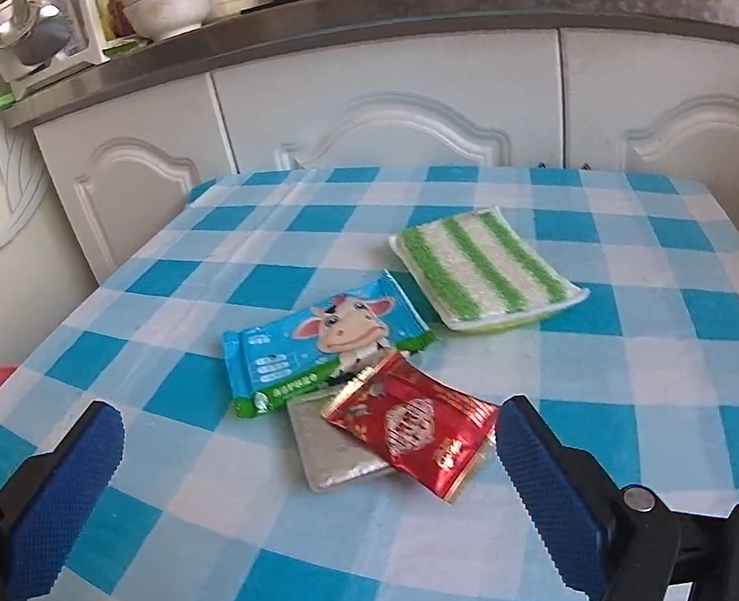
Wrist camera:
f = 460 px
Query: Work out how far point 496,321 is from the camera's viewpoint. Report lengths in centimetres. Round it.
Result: 26 cm
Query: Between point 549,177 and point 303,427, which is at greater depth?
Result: Point 549,177
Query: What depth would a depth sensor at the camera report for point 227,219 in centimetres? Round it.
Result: 47 cm
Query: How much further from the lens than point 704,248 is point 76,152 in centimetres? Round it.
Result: 30 cm
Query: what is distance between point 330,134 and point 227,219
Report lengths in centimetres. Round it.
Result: 16 cm
